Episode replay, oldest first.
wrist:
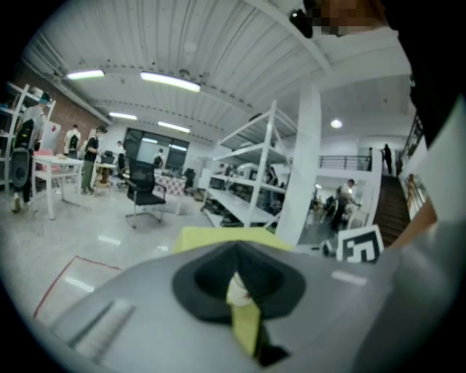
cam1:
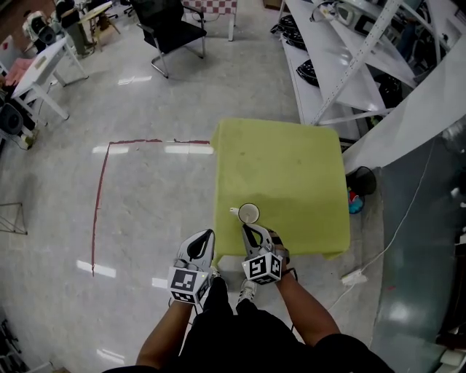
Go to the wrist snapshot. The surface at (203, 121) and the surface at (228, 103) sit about 1.83 m from each other.
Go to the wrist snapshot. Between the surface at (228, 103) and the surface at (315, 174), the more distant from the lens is the surface at (228, 103).
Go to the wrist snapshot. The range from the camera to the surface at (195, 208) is 2.94 m.
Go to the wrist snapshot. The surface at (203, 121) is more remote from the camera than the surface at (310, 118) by 2.52 m.
